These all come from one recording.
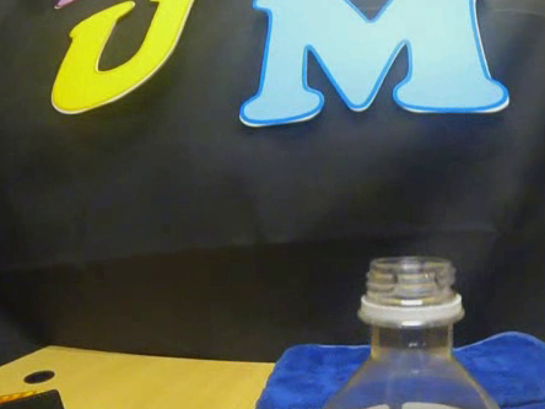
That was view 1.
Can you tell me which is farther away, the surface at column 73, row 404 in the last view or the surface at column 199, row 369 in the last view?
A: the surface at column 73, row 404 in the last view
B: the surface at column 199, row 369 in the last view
B
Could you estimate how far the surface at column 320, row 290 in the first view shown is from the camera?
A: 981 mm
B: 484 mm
B
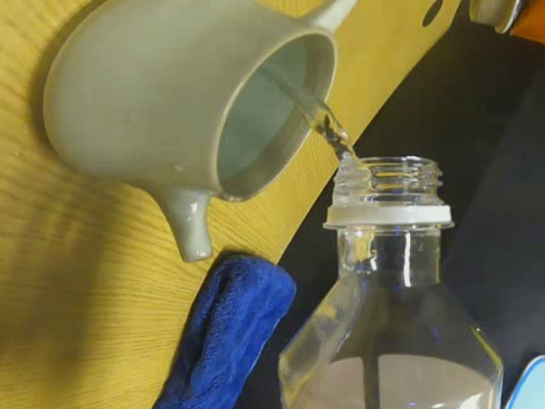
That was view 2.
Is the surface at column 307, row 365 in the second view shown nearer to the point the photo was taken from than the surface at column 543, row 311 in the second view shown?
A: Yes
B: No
A
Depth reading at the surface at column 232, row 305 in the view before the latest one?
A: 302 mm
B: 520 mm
B
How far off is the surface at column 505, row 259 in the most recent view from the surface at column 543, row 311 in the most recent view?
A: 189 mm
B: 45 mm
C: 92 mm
C
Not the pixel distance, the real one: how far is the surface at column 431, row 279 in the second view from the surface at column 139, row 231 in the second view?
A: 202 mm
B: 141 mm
A
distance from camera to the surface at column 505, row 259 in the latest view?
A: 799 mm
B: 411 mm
B
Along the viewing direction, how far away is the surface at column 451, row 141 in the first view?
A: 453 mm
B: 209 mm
A
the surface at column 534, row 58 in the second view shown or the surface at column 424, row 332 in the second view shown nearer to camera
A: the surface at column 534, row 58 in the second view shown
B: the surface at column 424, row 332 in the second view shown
B
